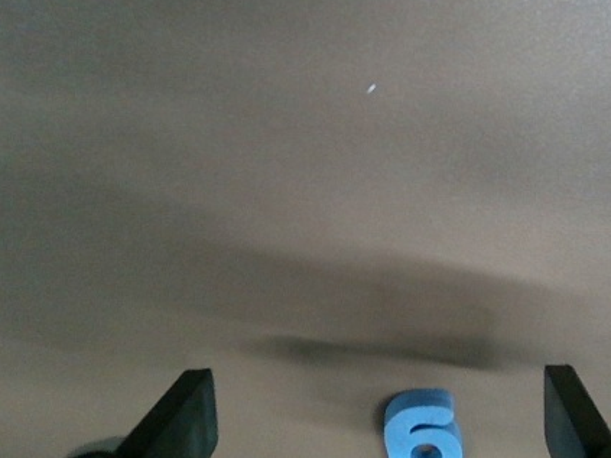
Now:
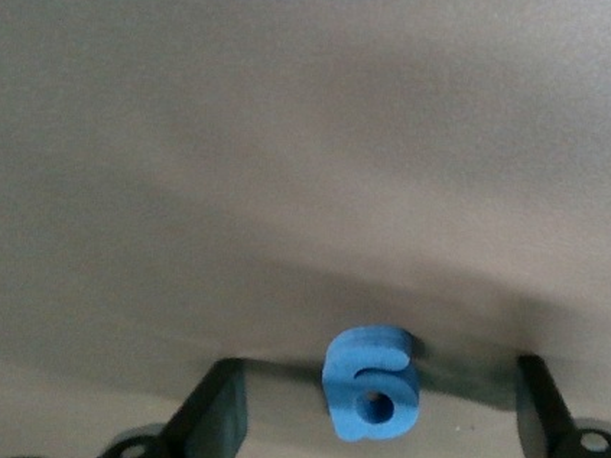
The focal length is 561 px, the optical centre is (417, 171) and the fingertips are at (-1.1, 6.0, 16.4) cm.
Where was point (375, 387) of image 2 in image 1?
[426, 440]
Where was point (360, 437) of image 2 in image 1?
out of view
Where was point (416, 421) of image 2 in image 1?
out of view
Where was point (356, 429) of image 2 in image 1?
out of view
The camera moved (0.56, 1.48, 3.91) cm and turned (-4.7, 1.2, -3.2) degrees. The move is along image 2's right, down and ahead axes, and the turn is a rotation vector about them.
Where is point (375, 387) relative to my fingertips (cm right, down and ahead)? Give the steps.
Same point in image 1: (426, 440)
Lens distortion: small
With the camera's turn undone = (426, 440) rotated by (4.7, -1.2, 3.2) degrees = (401, 385)
Shift in x = 401 - 375 = 26 px
Pixels from centre = 401 - 417 = -16 px
Depth = (focal length * move right - pixels from centre * move ahead) / shift = (561 * 0.56 - (-16) * 3.91) / 26 = (314.16 - (-62.56)) / 26 = 376.72 / 26 = 14.5 cm
Right of the camera = (x - centre x) * depth / focal length = (375 - 417) * 14.5 / 561 = -1.1 cm
Down from the camera = (y - centre y) * depth / focal length = (387 - 171) * 14.5 / 561 = 5.6 cm
Offset = (right, down, depth) - fingertips = (-1.1, 5.6, 14.5) - (-1.1, 6.0, 16.4) = (0.0, -0.4, -1.9) cm
Between the fingers? yes
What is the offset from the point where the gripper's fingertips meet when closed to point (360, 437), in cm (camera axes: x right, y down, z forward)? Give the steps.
Same point in image 1: out of view, so can't triangulate
Depth ≈ 14.7 cm
Right of the camera = (x - centre x) * depth / focal length = (360 - 417) * 14.7 / 561 = -1.5 cm
Down from the camera = (y - centre y) * depth / focal length = (437 - 171) * 14.7 / 561 = 7.0 cm
Offset = (right, down, depth) - fingertips = (-1.5, 7.0, 14.7) - (-1.1, 6.0, 16.4) = (-0.4, 1.0, -1.7) cm
Between the fingers? yes
